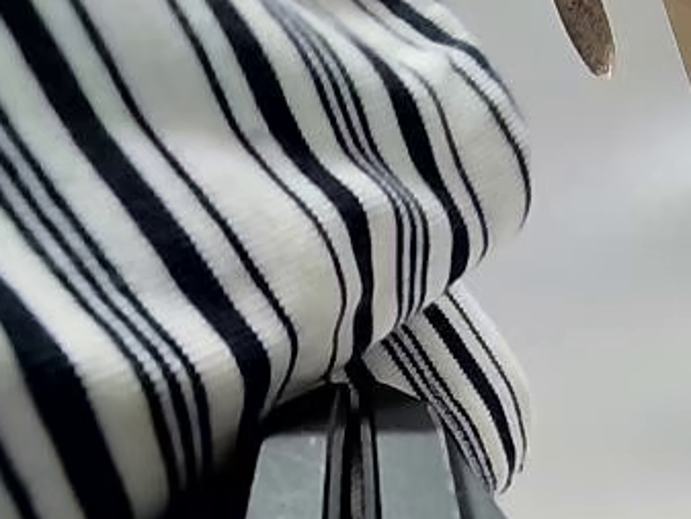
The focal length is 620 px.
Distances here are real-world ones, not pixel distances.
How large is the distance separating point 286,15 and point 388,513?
0.08 m

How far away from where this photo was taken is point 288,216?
8.7 cm

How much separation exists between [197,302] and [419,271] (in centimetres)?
4.1

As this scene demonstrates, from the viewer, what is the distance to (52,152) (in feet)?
0.26

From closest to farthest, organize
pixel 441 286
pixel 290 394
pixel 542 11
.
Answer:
pixel 290 394, pixel 441 286, pixel 542 11

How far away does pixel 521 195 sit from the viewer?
12.6 cm

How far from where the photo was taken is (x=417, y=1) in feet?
0.45

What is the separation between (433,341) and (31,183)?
6.9cm

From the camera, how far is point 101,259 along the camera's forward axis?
0.07 meters

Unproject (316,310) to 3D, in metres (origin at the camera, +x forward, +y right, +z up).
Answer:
(0.085, -0.004, -0.007)

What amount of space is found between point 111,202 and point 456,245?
5.8 cm

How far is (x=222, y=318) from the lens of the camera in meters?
0.08

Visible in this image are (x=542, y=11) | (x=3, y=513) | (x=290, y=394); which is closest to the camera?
(x=3, y=513)

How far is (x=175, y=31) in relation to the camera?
92 millimetres

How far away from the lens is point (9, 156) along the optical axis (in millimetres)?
76

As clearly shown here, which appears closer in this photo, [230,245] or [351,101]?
[230,245]

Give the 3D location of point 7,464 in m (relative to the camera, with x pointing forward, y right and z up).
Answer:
(0.062, -0.034, -0.021)

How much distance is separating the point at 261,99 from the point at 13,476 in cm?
6.0

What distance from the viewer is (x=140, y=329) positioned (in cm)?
7.1

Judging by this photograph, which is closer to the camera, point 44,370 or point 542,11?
point 44,370

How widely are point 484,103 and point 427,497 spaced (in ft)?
0.27

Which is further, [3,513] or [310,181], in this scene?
[310,181]

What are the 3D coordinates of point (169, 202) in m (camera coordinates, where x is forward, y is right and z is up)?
(0.081, -0.022, 0.007)
